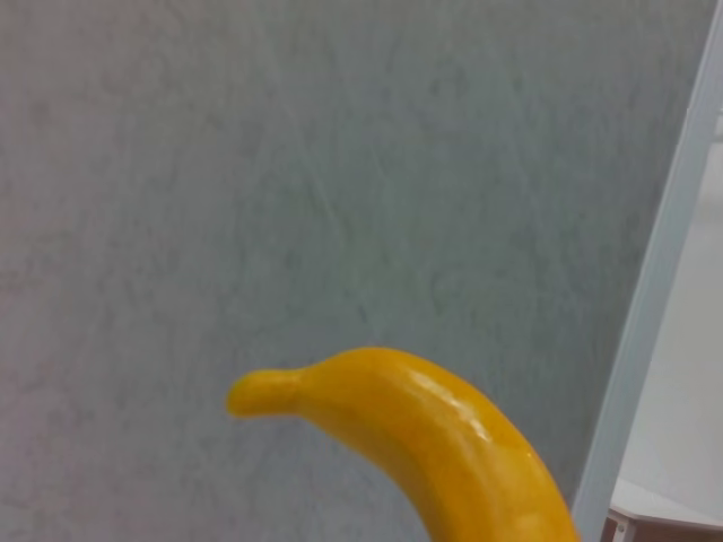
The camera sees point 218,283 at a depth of 575 millimeters.
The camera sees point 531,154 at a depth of 742 millimeters.
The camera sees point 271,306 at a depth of 603 millimeters.
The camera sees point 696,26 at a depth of 858 millimeters.
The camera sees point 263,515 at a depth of 629 millimeters.
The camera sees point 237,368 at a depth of 594 millimeters.
